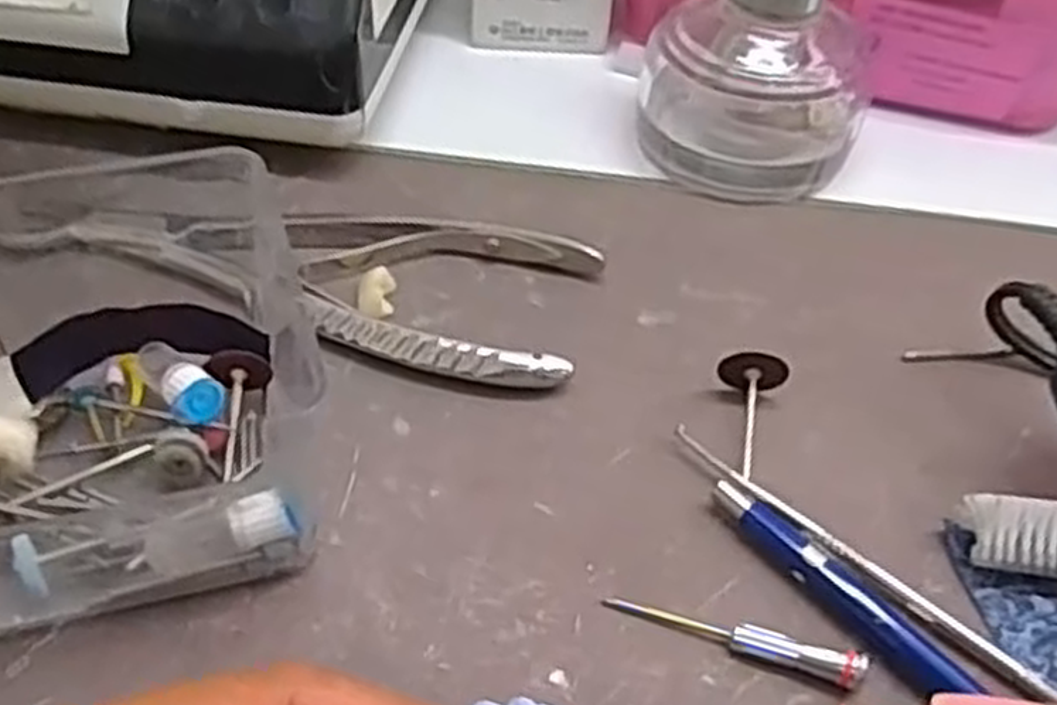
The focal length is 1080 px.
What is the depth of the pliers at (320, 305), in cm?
33.2
